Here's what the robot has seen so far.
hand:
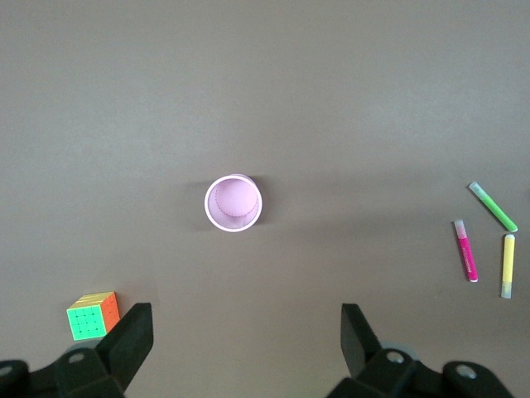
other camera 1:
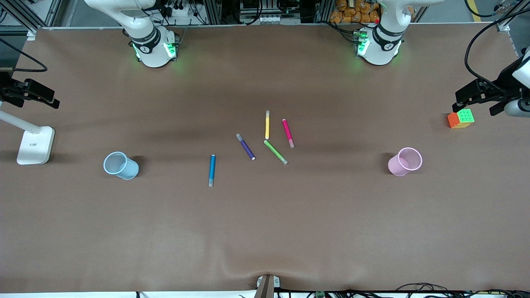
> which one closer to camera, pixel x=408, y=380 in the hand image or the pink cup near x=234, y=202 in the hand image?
pixel x=408, y=380 in the hand image
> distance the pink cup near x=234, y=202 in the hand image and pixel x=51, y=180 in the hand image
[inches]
13 inches
